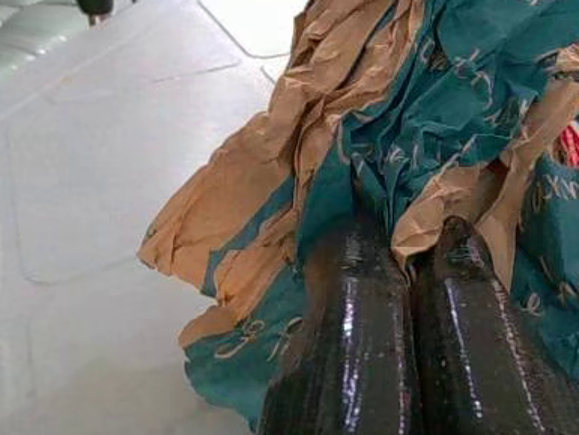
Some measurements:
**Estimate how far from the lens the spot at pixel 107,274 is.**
approx. 164 millimeters

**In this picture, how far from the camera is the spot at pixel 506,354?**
approx. 62 millimeters

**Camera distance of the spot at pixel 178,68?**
approx. 281 millimeters

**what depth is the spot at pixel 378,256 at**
approx. 82 millimeters

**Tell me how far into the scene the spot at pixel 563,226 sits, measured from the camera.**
approx. 101 millimeters

